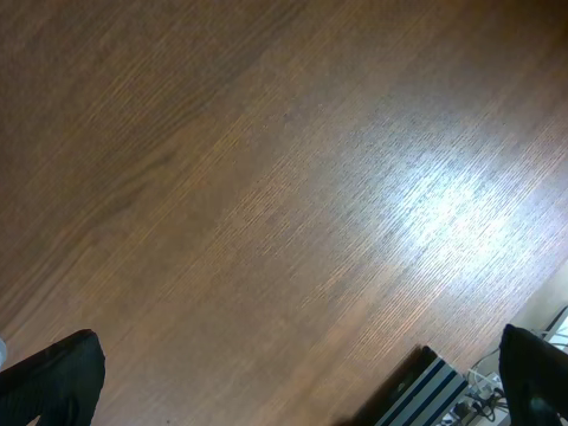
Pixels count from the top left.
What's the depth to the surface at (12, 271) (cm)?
Approx. 32.3 centimeters.

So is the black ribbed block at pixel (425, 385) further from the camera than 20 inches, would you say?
No.

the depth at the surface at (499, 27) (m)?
Approx. 0.358 meters.

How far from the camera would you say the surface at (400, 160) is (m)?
Approx. 0.364 meters.

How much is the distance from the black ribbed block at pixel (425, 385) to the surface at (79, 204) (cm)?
Approx. 37.7 centimeters.

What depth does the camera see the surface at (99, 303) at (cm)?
Approx. 34.0 centimeters.

